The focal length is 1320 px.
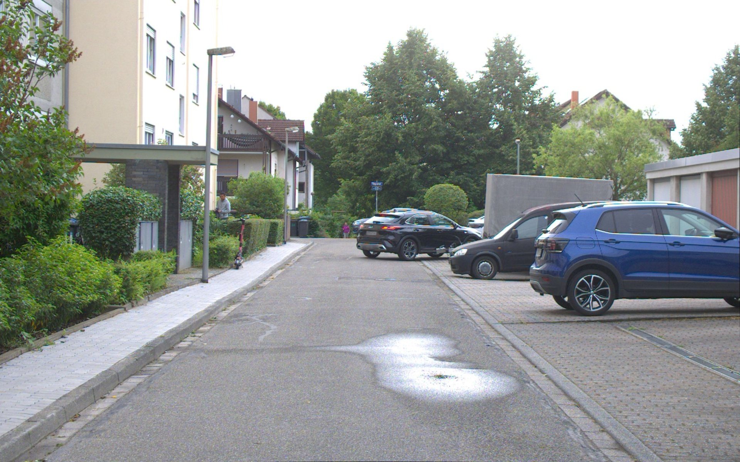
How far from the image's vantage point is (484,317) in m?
18.7

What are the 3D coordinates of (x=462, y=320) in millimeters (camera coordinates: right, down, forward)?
(1298, 1280, 18040)

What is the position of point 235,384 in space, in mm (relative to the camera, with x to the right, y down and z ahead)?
(-1148, 1362, 11452)

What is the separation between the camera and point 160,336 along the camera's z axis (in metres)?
14.7

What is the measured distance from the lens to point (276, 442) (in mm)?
8617

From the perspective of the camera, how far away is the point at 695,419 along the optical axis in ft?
32.2

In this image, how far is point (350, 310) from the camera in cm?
1945

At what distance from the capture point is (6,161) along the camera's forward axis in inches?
493

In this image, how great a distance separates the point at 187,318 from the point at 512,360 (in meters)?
5.44

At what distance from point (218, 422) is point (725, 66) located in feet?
221

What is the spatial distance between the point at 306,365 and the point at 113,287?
436 cm

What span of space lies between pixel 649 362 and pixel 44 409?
6.48 meters

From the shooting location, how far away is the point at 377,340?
49.4 ft

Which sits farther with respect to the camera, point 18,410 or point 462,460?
point 18,410

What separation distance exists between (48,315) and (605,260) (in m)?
8.21

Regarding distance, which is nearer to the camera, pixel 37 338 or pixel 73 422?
pixel 73 422

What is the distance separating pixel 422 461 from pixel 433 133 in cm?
6210

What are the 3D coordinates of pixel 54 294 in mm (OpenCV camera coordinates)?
(-3237, 702, 13669)

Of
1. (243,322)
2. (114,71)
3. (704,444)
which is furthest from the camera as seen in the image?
(114,71)

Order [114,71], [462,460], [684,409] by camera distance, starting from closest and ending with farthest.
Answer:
[462,460]
[684,409]
[114,71]

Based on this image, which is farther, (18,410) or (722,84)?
(722,84)

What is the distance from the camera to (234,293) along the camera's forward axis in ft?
73.6

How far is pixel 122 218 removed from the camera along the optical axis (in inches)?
887
